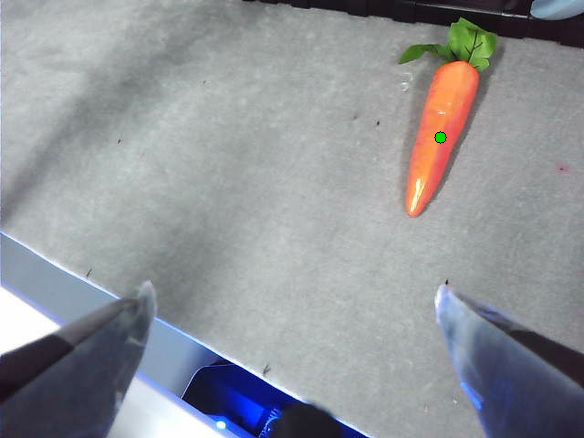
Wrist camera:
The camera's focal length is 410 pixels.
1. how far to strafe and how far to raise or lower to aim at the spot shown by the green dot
4.6 inches right and 0.4 inches up, roughly.
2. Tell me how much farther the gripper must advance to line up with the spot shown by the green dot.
Still 9.0 inches.
